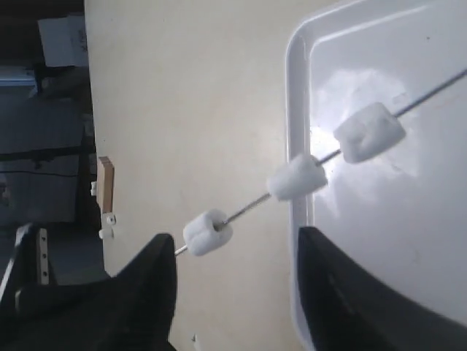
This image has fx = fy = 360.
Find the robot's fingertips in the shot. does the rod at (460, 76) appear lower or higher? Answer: higher
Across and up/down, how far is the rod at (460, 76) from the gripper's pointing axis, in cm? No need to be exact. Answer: 11 centimetres right / 5 centimetres up
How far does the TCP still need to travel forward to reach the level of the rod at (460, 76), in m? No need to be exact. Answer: 0.09 metres
